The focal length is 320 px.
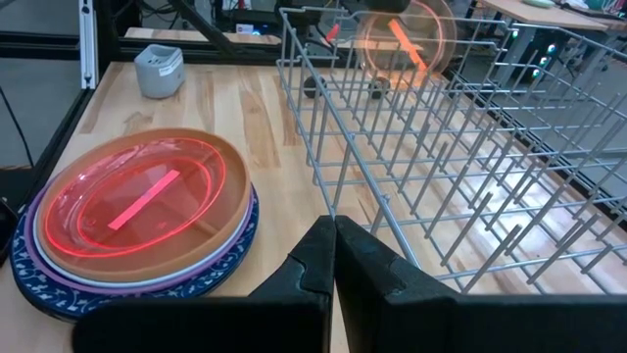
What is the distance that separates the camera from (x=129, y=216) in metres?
0.287

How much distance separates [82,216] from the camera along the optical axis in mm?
282

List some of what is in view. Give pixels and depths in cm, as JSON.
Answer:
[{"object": "pink dish", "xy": [142, 201], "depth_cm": 30.1}]

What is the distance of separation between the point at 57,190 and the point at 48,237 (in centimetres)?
5.5

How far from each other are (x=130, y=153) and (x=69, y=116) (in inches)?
8.04

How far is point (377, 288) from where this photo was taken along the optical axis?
0.201 feet

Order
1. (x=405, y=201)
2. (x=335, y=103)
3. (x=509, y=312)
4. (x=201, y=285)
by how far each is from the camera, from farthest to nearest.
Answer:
(x=335, y=103) > (x=405, y=201) > (x=201, y=285) > (x=509, y=312)

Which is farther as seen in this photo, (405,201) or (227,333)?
(405,201)

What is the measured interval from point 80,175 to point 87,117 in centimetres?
20.2

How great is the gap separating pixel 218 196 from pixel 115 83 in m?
0.393

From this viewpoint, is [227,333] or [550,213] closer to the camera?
[227,333]

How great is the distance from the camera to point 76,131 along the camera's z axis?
43.9 cm

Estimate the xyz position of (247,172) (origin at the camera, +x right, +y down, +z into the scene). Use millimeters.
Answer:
(-65, -3, 318)

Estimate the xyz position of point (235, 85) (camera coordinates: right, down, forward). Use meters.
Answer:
(-0.144, -0.167, 0.600)

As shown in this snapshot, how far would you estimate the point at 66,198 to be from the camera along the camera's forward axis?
0.950 feet

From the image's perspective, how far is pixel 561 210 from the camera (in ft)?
1.482

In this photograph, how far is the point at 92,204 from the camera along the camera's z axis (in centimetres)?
29.5

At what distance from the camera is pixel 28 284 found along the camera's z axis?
0.796 ft
